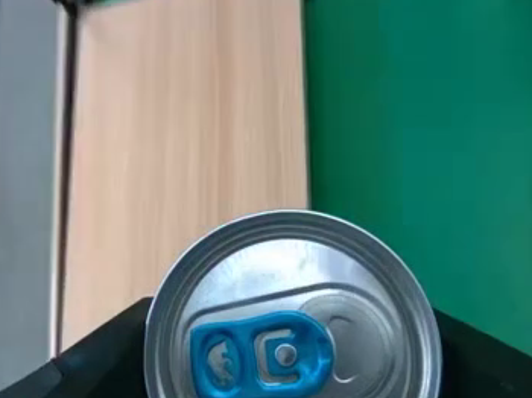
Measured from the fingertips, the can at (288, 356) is 2.7 cm away.
